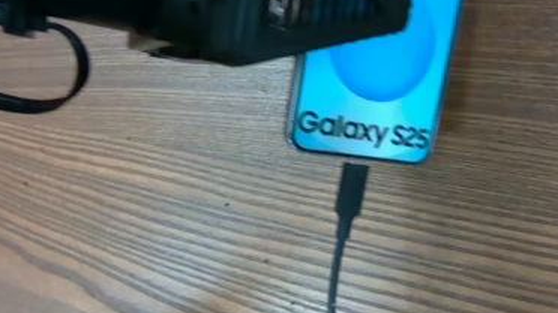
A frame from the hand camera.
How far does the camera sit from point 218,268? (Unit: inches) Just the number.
12.6
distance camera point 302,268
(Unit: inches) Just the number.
11.3
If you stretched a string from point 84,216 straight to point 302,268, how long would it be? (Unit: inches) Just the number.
7.3
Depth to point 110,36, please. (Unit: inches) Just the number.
13.1
